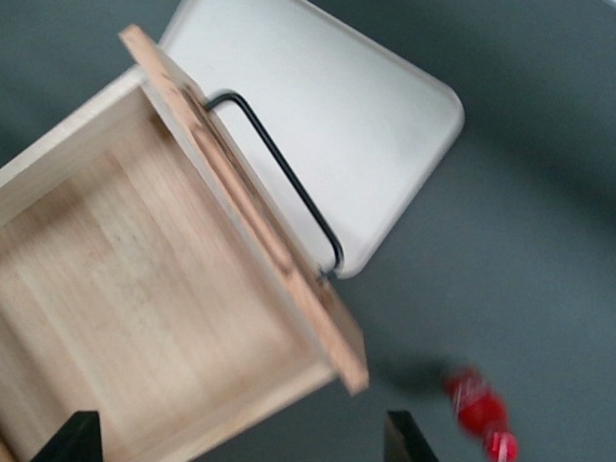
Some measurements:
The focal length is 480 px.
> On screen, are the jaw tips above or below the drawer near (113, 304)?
below
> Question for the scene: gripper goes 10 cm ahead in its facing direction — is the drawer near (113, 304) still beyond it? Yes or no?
yes
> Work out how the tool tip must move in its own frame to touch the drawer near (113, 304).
12.7 cm left, 2.5 cm down, 26.5 cm forward
